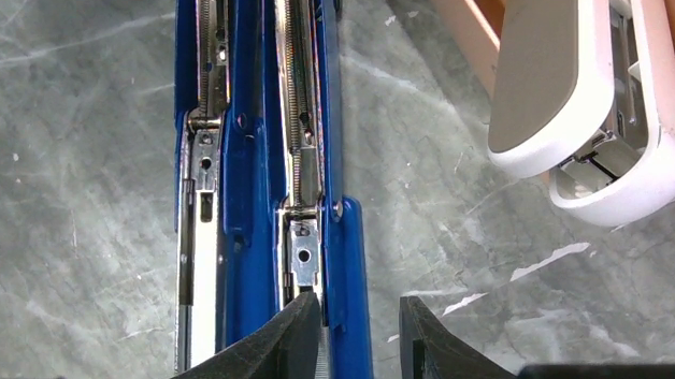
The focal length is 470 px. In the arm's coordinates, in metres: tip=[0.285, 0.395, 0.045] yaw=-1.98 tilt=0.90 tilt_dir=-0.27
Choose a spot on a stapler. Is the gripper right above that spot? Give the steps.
Stapler: at (588, 110)
Going straight down, the gripper lands at: (378, 296)
Offset right in the image ≈ 0.056 m
Offset up in the image ≈ 0.044 m
Image right, in the arm's axes = (cos(yaw), sin(yaw)) = (cos(-1.98), sin(-1.98)) = (-0.398, -0.917)
Image up, in the arm's axes = (-sin(yaw), cos(yaw)) = (0.917, -0.398)
Move = offset right × image right + offset up × image up = 0.056 × (-0.398, -0.917) + 0.044 × (0.917, -0.398) = (0.018, -0.069) m
New position = tip + move = (0.285, 0.395) + (0.018, -0.069) = (0.303, 0.326) m
Length of the move = √(0.018² + (-0.069)²) = 0.071 m
Lined up (within 0.02 m)? 0.071 ≥ 0.02, so no
